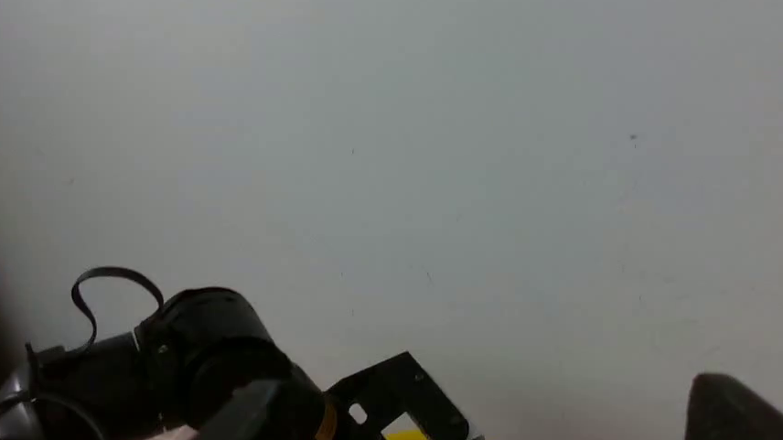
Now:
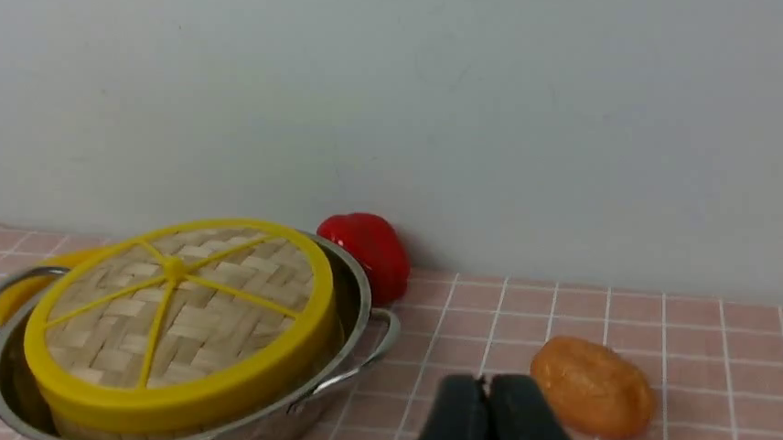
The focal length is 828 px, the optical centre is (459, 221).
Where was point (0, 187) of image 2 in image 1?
hidden
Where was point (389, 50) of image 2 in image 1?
[631, 329]
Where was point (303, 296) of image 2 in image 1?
out of view
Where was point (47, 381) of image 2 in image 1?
out of view
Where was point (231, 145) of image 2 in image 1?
[465, 373]
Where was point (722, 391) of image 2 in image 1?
out of view
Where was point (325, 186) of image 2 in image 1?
[551, 423]
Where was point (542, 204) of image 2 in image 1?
out of view
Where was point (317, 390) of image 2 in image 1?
out of view
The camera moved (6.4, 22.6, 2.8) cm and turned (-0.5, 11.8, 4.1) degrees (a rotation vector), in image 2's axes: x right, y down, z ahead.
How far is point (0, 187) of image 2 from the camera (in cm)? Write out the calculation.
Match in image 1: hidden, so can't triangulate
Estimated depth ≈ 92.1 cm
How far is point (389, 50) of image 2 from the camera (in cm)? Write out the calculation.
Match in image 1: (631, 329)
Lens distortion: small
Without the rotation = (631, 329) rotated by (0.5, -11.8, -4.1) degrees = (465, 313)
Disparity in y = 313 − 50 = 263 px
Pixels from centre = 313 − 221 = 92 px
Depth = (focal length × move down − pixels from centre × move ahead) ÷ disparity = (828 × 22.6 − 92 × 2.8) ÷ 263 = (18712.8 − 257.6) ÷ 263 = 18455.2 ÷ 263 = 70.2 cm
